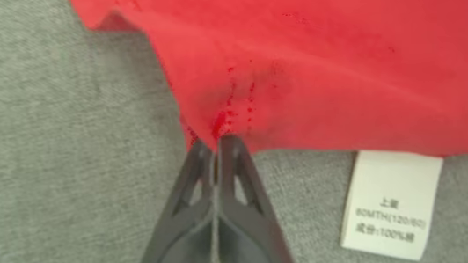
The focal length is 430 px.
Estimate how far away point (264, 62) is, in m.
0.120
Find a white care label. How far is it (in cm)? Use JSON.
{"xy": [393, 206], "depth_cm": 12.3}
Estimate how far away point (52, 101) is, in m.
0.123
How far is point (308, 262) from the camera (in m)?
0.119
